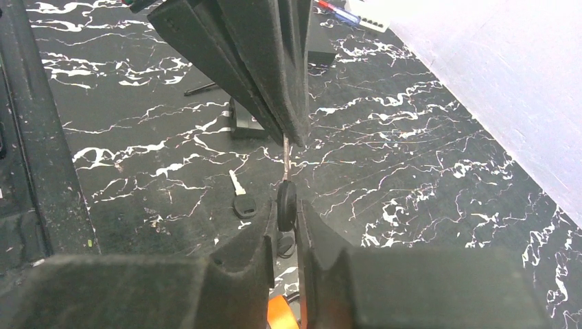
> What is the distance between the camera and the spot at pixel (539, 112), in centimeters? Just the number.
54.6
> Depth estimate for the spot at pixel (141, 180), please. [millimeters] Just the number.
309
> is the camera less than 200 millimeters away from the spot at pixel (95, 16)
no
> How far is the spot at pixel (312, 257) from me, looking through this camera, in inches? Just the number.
2.9
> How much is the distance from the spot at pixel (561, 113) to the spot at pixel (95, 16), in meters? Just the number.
0.771
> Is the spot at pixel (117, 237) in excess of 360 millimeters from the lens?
no
